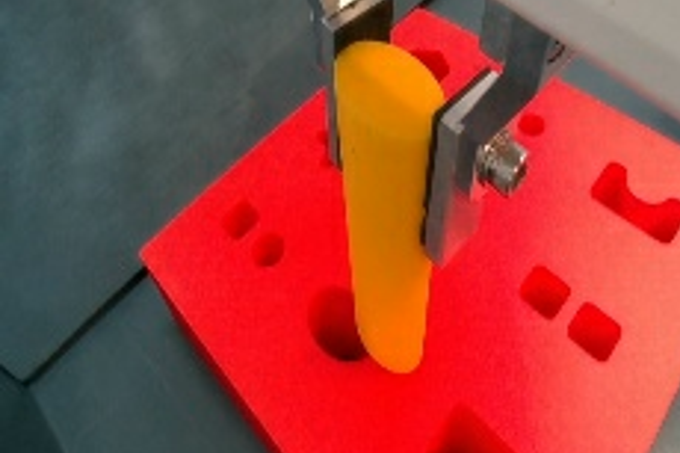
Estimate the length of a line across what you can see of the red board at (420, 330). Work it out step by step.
Physical size ≈ 23.8 cm
Edges: (183, 212), (648, 445)
Size in the image = √((648 − 183)² + (445 − 212)²) = 520 px
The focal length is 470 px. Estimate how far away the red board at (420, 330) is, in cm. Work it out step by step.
Distance = focal length × physical size ÷ size in the image = 470 × 23.8 ÷ 520 = 21.5 cm
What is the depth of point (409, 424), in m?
0.189
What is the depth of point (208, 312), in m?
0.224
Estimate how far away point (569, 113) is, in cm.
26.7
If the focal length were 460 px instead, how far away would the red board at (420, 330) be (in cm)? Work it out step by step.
Distance = focal length × physical size ÷ size in the image = 460 × 23.8 ÷ 520 = 21.1 cm
